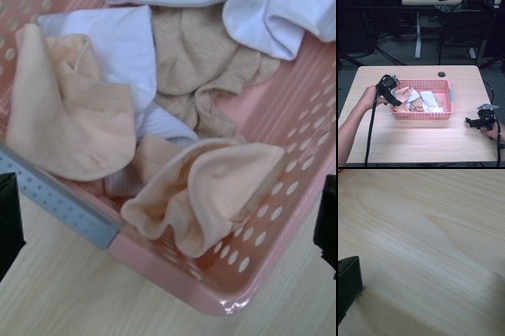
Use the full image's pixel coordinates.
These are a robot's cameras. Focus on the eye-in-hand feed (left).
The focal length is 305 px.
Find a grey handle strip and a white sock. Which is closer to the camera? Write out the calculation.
Grey handle strip: at (47, 196), depth ≈ 14.4 cm
White sock: at (293, 21), depth ≈ 21.1 cm
Compare the depths: 14.4 < 21.1
Closer: grey handle strip
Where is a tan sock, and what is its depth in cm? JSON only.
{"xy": [201, 72], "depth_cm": 21.0}
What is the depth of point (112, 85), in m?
0.19
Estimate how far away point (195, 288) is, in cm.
13.6
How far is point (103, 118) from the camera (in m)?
0.19
